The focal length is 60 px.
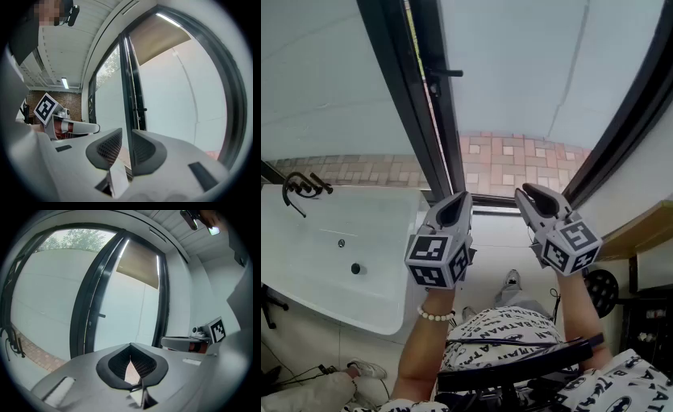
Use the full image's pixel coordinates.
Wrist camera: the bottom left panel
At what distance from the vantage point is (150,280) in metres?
0.652

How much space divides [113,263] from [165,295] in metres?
0.725

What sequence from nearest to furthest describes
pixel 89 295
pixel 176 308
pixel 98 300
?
pixel 89 295
pixel 98 300
pixel 176 308

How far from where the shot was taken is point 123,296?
0.551 metres

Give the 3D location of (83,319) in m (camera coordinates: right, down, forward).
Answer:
(-0.312, 0.060, 0.366)

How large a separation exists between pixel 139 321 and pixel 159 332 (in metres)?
0.326

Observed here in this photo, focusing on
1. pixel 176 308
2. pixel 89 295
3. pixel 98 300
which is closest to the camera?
pixel 89 295

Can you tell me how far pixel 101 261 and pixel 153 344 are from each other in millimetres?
1032

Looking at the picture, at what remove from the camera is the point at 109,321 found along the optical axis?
0.500m

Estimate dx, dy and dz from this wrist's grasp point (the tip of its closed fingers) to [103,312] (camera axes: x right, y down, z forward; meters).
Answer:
(-0.210, -0.046, 0.377)

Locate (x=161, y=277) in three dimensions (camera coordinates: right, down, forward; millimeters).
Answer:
(492, -482, 720)

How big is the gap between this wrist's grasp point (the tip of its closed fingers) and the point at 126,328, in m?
0.450

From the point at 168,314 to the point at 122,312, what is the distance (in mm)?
592

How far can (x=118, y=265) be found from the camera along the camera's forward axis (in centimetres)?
52.5

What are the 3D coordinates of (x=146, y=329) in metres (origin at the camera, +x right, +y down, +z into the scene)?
(0.211, 0.204, 0.617)

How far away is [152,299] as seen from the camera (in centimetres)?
66.2

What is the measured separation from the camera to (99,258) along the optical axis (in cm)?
39.2

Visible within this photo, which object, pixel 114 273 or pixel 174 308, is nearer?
pixel 114 273

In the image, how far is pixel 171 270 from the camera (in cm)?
69.6

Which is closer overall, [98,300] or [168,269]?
[98,300]

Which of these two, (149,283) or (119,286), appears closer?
(119,286)

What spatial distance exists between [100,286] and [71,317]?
0.341 metres

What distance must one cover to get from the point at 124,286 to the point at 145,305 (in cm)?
29.1

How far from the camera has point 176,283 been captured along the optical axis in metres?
0.629

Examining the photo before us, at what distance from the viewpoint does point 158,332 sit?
65.5 centimetres

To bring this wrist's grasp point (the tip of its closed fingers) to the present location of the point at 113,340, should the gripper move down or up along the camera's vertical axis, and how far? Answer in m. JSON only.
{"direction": "down", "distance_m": 0.213}

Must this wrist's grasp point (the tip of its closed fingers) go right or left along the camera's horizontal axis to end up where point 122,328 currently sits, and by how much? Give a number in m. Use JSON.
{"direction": "left", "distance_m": 0.052}
